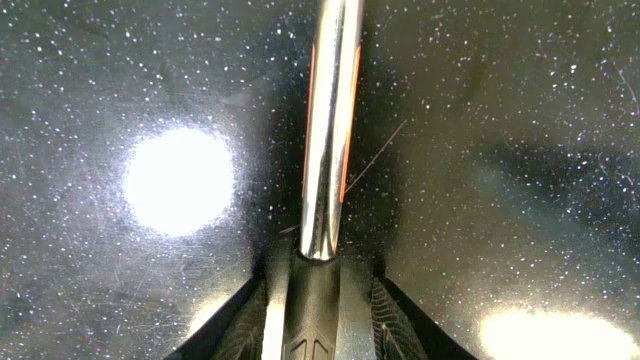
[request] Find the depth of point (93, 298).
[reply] Around 9.8 cm.
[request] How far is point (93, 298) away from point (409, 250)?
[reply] Around 9.6 cm.
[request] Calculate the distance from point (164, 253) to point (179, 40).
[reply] Around 5.8 cm.
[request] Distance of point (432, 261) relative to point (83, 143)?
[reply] Around 10.1 cm.
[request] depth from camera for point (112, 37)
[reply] Around 7.5 cm.
